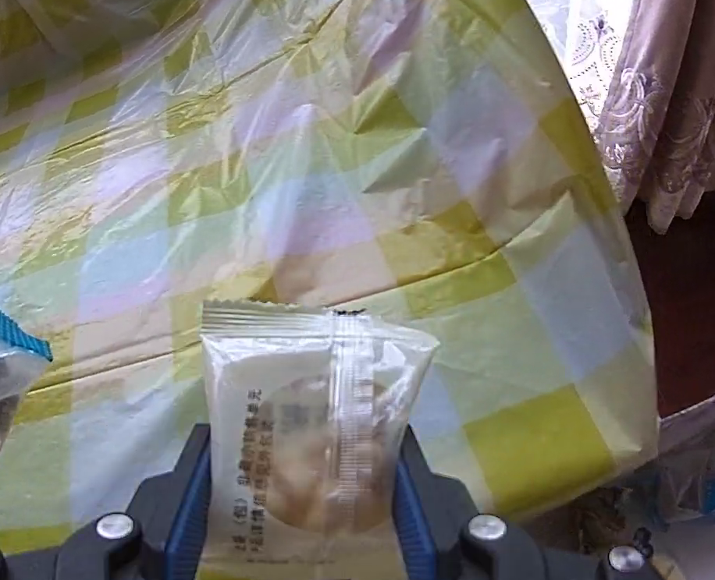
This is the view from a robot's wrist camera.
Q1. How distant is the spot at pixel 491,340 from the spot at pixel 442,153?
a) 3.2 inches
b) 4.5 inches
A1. b

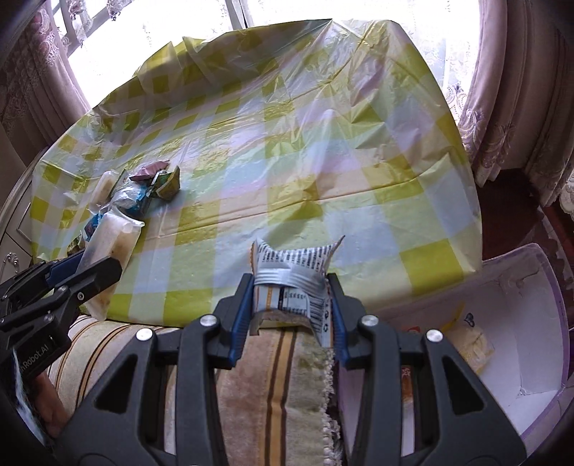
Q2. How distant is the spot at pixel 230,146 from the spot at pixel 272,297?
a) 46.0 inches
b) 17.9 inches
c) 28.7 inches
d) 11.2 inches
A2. d

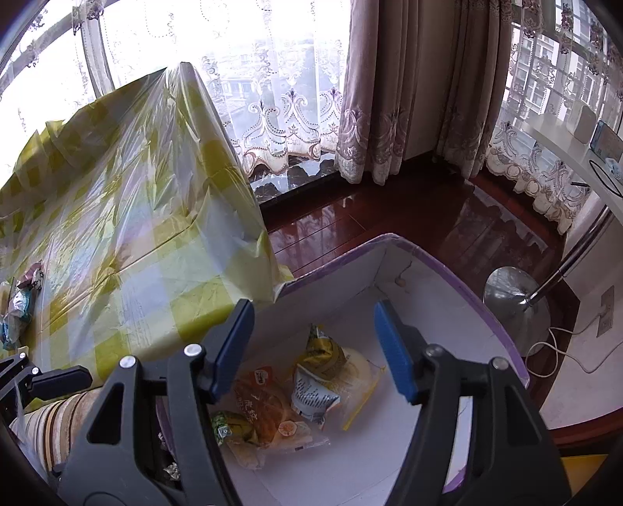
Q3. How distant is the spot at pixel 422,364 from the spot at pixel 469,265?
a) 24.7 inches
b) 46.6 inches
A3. b

